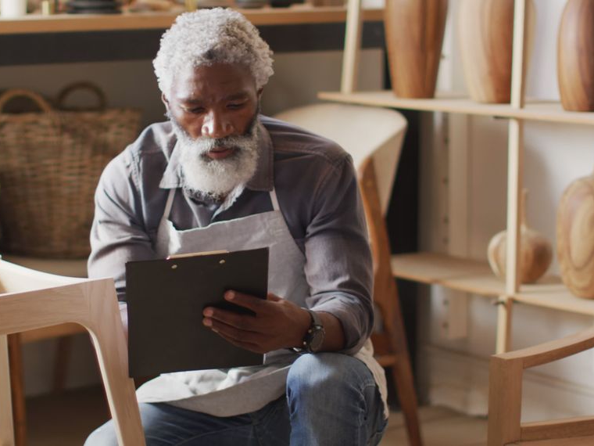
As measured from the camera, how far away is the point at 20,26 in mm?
2703

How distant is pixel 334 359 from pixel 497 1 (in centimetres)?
134

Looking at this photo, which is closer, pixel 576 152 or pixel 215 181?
pixel 215 181

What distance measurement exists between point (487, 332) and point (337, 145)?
4.72 feet

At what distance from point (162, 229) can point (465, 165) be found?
1488 millimetres

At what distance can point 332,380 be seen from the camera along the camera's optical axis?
1817 millimetres

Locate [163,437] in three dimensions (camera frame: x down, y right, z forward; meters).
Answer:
(0.36, -0.23, 1.96)

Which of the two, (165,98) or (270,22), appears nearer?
(165,98)

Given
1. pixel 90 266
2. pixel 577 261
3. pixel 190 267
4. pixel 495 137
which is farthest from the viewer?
pixel 495 137

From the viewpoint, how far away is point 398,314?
10.0 ft

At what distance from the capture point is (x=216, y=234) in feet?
6.73

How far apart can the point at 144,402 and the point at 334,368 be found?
0.38 m

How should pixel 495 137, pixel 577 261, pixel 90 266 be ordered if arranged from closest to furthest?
pixel 90 266
pixel 577 261
pixel 495 137

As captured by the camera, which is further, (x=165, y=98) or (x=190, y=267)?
(x=165, y=98)

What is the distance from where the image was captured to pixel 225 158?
200cm

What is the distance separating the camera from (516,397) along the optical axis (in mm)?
1870

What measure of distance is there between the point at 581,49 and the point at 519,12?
0.57 feet

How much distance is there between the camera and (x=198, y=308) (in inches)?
70.1

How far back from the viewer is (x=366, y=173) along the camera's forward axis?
2882 mm

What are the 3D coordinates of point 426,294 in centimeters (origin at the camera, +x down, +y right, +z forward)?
(22, 39, 354)

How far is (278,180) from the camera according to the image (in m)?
2.06

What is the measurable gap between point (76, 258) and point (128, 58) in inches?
23.2

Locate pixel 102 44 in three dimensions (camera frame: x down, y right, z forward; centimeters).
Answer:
(-44, -48, 285)
